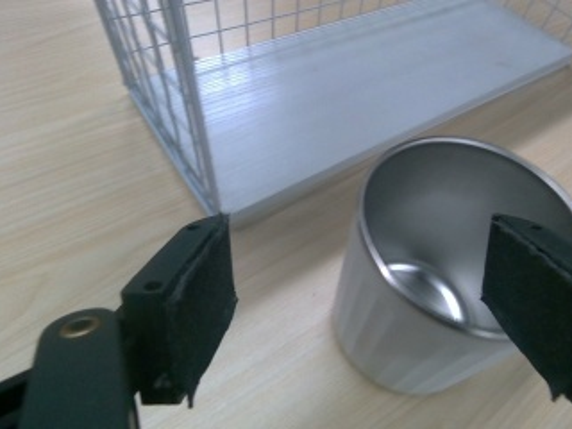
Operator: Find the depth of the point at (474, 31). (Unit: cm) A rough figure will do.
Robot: 38 cm
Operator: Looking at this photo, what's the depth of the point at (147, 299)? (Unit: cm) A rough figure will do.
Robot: 7 cm
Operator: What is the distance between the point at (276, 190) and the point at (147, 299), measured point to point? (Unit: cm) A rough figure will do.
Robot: 19 cm
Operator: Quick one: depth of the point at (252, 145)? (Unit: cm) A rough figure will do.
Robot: 27 cm
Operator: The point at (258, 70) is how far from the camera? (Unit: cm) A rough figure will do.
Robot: 32 cm
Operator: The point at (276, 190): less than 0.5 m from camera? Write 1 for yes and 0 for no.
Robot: 1
